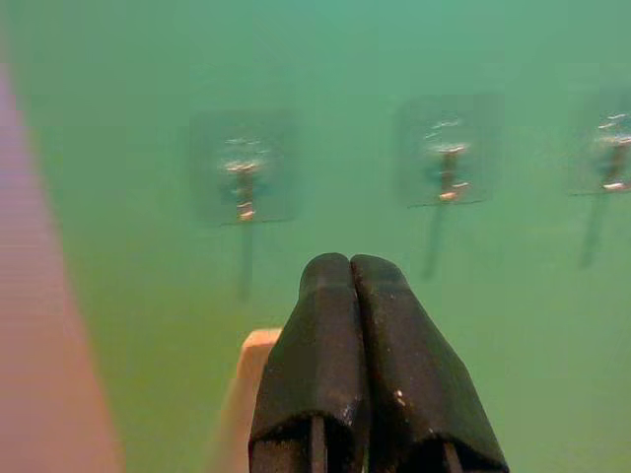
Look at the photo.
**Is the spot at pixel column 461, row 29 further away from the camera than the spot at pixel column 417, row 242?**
No

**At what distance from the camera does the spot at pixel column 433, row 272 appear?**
~0.225 meters

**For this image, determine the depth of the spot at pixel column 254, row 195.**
~0.197 meters

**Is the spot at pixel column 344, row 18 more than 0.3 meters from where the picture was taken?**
No

